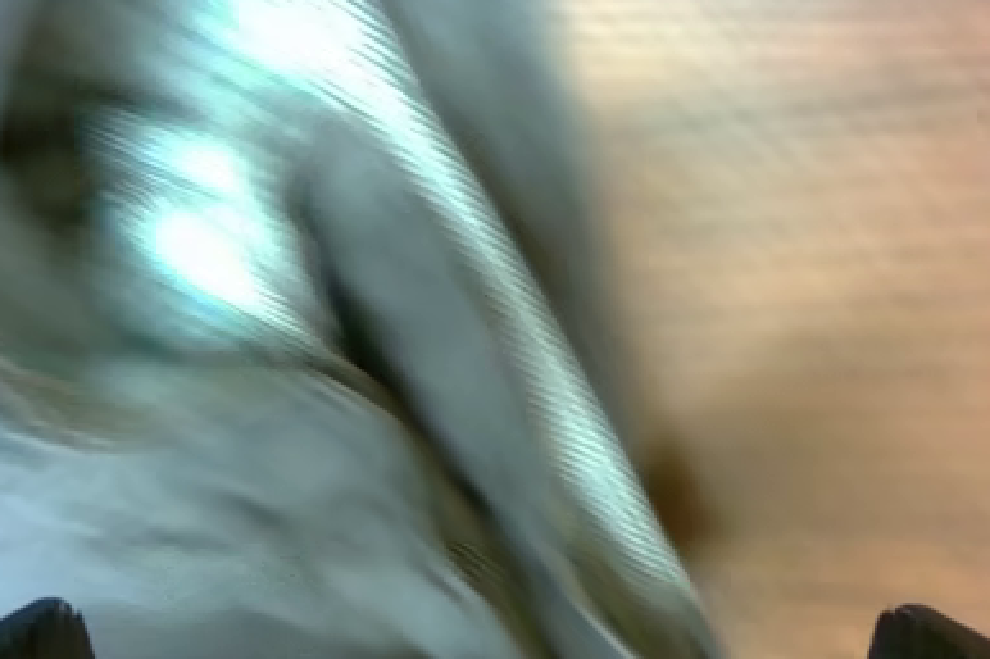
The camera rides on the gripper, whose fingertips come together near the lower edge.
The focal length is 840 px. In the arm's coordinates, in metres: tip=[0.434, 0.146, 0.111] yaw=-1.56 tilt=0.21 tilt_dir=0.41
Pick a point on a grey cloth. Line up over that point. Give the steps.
Grey cloth: at (357, 655)
Where the gripper would land: (516, 387)
Offset right in the picture ~ -0.041 m
Offset up in the picture ~ -0.075 m
Picture right, in the arm's axes = (cos(yaw), sin(yaw)) = (cos(-1.56), sin(-1.56)) = (0.011, -1.000)
Picture up, in the arm's axes = (-sin(yaw), cos(yaw)) = (1.000, 0.011)
Move = offset right * picture right + offset up * picture up = -0.041 * (0.011, -1.000) + (-0.075) * (1.000, 0.011) = (-0.075, 0.040) m
Target = tip + move = (0.434, 0.146) + (-0.075, 0.040) = (0.359, 0.186) m
Length of the move = sqrt((-0.075)**2 + 0.040**2) = 0.085 m
Lined up already (within 0.02 m)? 0.085 >= 0.02, so no
